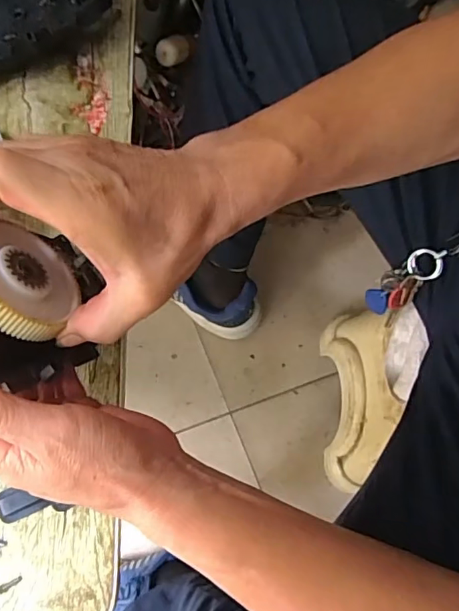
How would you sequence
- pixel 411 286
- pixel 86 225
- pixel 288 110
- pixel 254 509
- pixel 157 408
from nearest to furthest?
pixel 86 225 < pixel 254 509 < pixel 288 110 < pixel 411 286 < pixel 157 408

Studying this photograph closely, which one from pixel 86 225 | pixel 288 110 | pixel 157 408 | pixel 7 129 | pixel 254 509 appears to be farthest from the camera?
pixel 157 408

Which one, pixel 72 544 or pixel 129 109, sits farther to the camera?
pixel 129 109

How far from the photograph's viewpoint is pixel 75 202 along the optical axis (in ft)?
0.799

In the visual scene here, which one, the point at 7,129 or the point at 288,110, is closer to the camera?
the point at 288,110

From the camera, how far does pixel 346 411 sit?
2.504 ft

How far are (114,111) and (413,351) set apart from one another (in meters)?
0.419

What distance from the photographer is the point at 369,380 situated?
2.392 feet

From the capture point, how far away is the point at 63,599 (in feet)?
1.069

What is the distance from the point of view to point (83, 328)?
0.283 metres

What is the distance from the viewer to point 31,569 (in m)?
0.330

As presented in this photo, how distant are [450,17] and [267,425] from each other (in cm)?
63.3

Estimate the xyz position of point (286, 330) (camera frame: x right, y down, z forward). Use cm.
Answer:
(9.7, 4.7, 91.6)

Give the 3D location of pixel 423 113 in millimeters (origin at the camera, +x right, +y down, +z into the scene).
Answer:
(119, -118, 342)

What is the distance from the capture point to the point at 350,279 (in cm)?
94.1

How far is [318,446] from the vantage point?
850 millimetres

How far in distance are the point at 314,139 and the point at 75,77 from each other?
27.1cm

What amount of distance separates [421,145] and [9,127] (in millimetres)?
336

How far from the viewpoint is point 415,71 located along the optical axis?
336mm

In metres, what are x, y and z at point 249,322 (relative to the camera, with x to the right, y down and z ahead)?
(0.030, 0.030, 0.853)

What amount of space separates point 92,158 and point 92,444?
143 millimetres

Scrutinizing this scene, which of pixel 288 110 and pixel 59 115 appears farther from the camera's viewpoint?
pixel 59 115

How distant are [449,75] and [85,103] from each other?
293 mm
